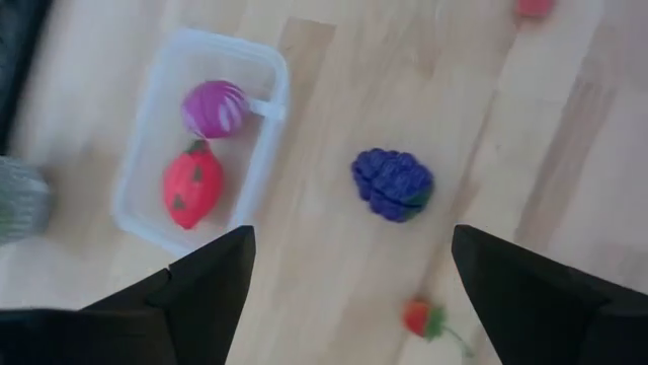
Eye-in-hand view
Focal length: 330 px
If someone blew on the magenta ball from the side facing away from the middle of the photo, which way would it drift in the image, right or left?
right
Coming at the small strawberry at 423,317 from the side opposite the magenta ball: is that the right or left in the camera image?
right
